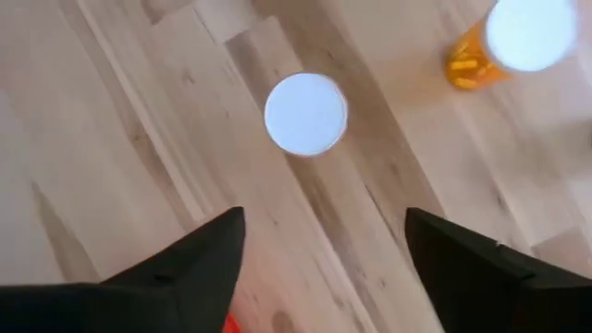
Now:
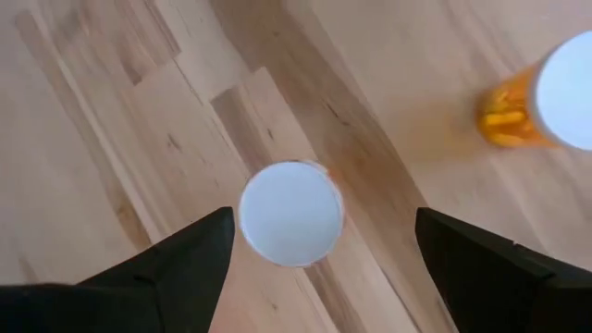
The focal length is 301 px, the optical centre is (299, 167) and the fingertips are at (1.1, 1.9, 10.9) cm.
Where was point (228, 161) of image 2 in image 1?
[239, 95]
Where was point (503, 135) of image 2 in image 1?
[463, 79]
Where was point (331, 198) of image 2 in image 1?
[339, 104]
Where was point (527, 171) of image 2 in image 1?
[479, 110]
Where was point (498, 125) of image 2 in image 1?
[460, 69]
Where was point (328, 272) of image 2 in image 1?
[321, 188]
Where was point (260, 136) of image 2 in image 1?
[267, 75]
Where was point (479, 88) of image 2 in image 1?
[446, 41]
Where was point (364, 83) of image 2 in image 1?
[357, 35]
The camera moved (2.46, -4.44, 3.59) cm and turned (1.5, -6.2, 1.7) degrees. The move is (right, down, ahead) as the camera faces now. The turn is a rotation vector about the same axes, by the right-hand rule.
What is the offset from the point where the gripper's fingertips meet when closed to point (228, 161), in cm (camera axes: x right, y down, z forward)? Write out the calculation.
In image 1: (239, 95)
Lens distortion: small
Without the rotation = (239, 95) rotated by (-1.5, 6.2, -1.7) degrees = (271, 106)
Disparity in y = 106 − 161 = -55 px
Pixels from centre = 106 − 167 = -61 px
Depth = (focal length × move down − pixels from centre × move ahead) / disparity = (301 × (-4.44) − (-61) × 3.59) / (-55) = (-1336.44 − (-218.99)) / (-55) = -1117.45 / (-55) = 20.3 cm
Right of the camera = (x − centre x) × depth / focal length = (228 − 299) × 20.3 / 301 = -4.8 cm
Down from the camera = (y − centre y) × depth / focal length = (161 − 167) × 20.3 / 301 = -0.4 cm
From the fingertips = (right, down, depth) − fingertips = (-4.8, -0.4, 20.3) − (1.1, 1.9, 10.9) = (-5.9, -2.3, 9.4) cm
If I closed now, would that point be between the fingertips? no
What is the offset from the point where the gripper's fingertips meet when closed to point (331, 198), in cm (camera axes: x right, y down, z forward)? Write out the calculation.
In image 1: (339, 104)
Lens distortion: small
Without the rotation = (339, 104) rotated by (-1.5, 6.2, -1.7) degrees = (371, 109)
Disparity in y = 109 − 198 = -89 px
Pixels from centre = 109 − 167 = -58 px
Depth = (focal length × move down − pixels from centre × move ahead) / disparity = (301 × (-4.44) − (-58) × 3.59) / (-89) = (-1336.44 − (-208.22)) / (-89) = -1128.22 / (-89) = 12.7 cm
Right of the camera = (x − centre x) × depth / focal length = (331 − 299) × 12.7 / 301 = 1.4 cm
Down from the camera = (y − centre y) × depth / focal length = (198 − 167) × 12.7 / 301 = 1.3 cm
From the fingertips = (right, down, depth) − fingertips = (1.4, 1.3, 12.7) − (1.1, 1.9, 10.9) = (0.3, -0.6, 1.8) cm
If I closed now, would that point be between the fingertips? no
